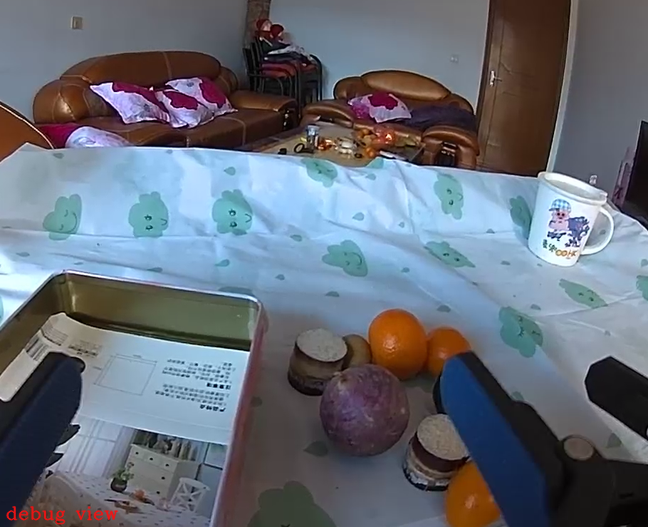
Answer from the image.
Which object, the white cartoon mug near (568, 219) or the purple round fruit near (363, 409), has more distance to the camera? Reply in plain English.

The white cartoon mug is deeper.

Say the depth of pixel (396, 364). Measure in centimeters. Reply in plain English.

Depth: 27.3 cm.

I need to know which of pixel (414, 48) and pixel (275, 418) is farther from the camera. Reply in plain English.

Pixel (414, 48), by depth.

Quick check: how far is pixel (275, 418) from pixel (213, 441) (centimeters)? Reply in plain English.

Just about 4.1 cm.

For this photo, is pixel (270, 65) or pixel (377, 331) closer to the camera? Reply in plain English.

Looks like pixel (377, 331).

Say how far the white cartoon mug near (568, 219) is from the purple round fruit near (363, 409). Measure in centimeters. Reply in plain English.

Around 39.8 cm.

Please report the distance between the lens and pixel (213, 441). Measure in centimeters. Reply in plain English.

21.9 cm from the camera.

